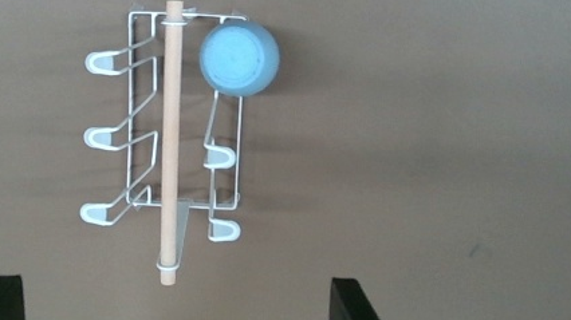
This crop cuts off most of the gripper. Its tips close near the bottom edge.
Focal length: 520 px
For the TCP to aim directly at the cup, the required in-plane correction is 36 mm right and 84 mm up.
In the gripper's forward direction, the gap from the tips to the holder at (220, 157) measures 293 mm.
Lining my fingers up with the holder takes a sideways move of 20 mm right.
